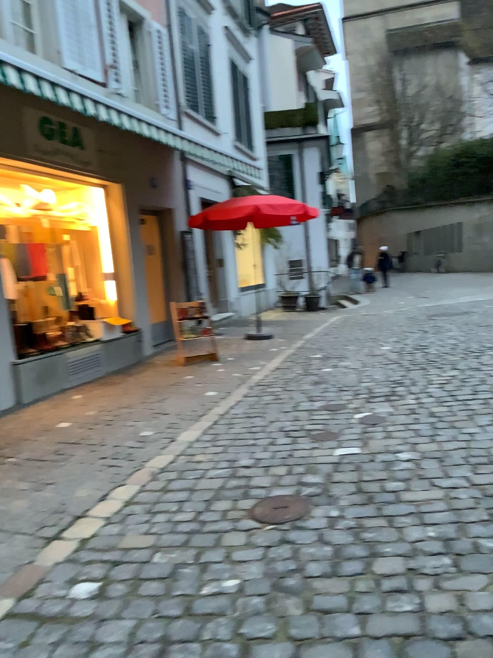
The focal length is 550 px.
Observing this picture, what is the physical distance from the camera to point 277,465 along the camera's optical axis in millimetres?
3340

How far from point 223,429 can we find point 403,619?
2.40 m

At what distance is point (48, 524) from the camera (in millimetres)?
2848

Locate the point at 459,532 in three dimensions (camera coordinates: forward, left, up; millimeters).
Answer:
(2330, -914, -896)

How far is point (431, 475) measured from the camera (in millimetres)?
2916

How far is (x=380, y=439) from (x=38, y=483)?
2171 millimetres

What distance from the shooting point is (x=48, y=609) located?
2.17 metres

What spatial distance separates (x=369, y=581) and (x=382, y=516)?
0.51 metres

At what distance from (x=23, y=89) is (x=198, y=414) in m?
2.70

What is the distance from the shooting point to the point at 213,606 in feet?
6.70

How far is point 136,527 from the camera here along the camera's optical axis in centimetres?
275

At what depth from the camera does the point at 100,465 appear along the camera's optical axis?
3592 millimetres

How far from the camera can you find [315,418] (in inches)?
164

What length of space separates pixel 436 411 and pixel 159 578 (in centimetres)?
247

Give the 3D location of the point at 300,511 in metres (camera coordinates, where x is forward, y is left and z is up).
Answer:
(2.70, -0.27, -0.94)

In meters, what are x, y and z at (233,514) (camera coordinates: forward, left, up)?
(2.77, 0.06, -0.98)

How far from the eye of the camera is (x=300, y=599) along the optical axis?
2.02 metres
